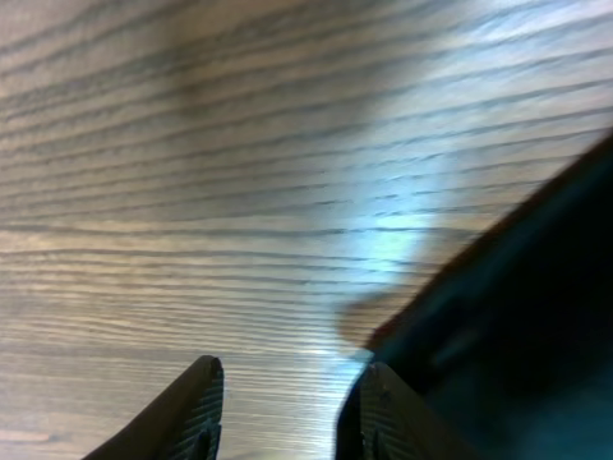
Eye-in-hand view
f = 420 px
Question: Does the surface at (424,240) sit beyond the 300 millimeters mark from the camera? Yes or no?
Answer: no

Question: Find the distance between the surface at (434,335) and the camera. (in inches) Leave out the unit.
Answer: 6.3

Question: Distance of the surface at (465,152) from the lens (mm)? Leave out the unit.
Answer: 119

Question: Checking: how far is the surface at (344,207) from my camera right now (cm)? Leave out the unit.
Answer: 13.4

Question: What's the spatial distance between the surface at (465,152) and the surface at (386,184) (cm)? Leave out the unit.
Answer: 2.4

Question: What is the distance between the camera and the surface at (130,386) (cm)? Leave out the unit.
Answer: 21.3

